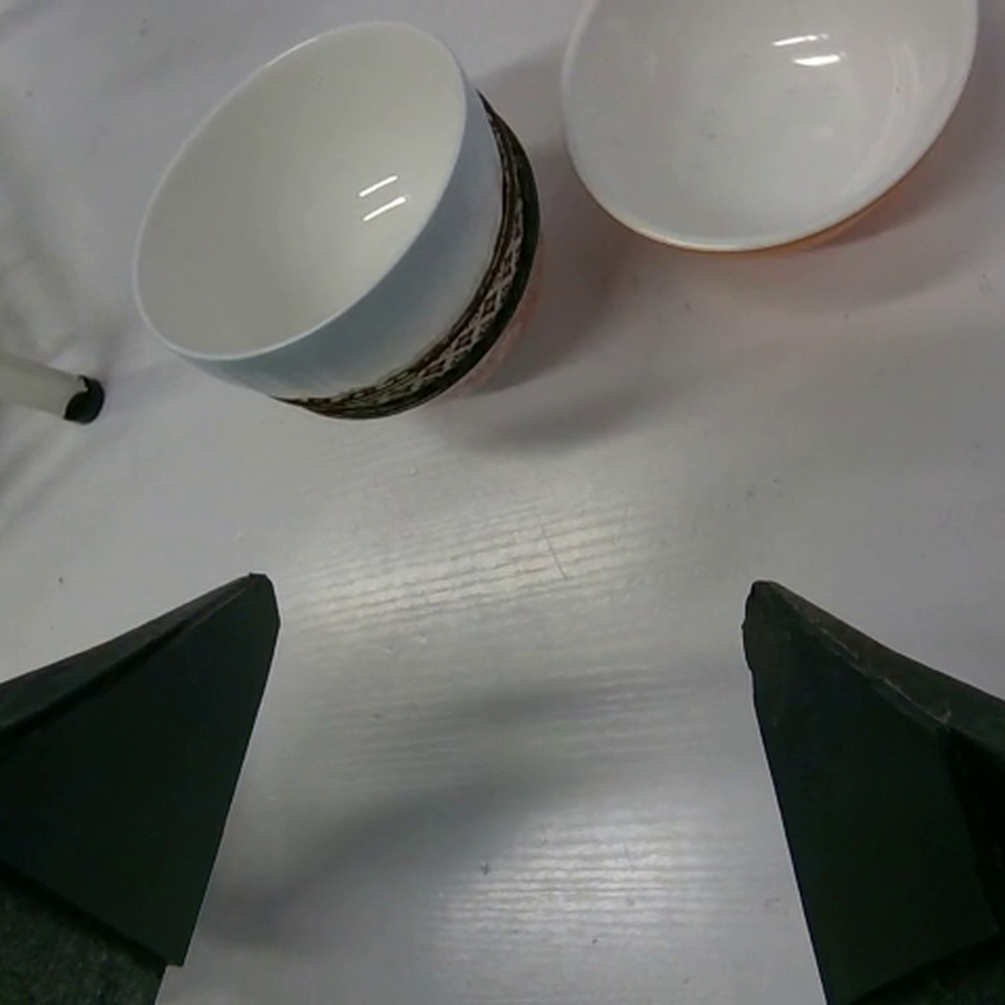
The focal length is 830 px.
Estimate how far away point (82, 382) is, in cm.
38.8
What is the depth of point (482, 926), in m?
0.29
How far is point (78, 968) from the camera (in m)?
0.09
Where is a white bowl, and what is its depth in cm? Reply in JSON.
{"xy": [733, 124], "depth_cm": 29.4}
